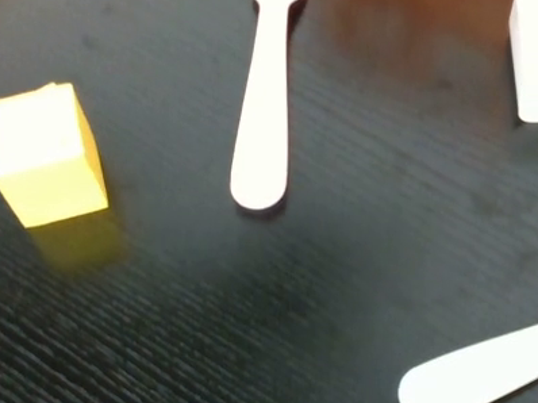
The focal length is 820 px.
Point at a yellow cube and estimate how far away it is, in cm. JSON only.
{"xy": [43, 156], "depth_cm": 31.2}
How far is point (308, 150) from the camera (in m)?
0.348
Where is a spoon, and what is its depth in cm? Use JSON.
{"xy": [452, 386], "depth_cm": 29.3}
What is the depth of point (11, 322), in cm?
32.1
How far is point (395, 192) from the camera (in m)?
0.336
